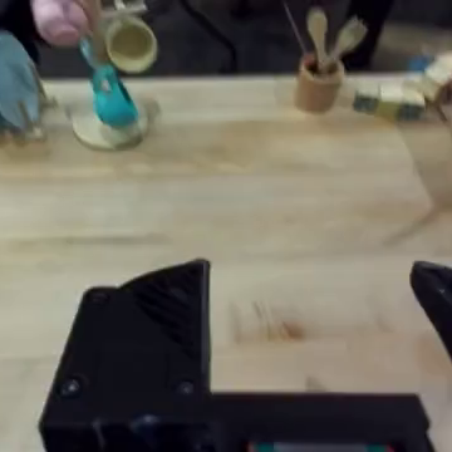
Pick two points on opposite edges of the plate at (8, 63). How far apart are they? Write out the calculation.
Real size ≈ 11.3 cm
Opposite edges: (0, 33), (23, 127)
Size in the image = √((23 - 0)² + (127 - 33)²) = 97 px
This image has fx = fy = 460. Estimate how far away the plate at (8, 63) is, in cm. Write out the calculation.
Distance from the camera = focal length · real size / size in the image = 460 · 11.3 / 97 = 53.6 cm
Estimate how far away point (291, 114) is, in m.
0.65
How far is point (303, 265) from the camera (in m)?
0.52
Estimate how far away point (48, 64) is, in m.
1.92
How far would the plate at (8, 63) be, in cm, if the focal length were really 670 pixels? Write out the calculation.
Distance from the camera = focal length · real size / size in the image = 670 · 11.3 / 97 = 78.1 cm
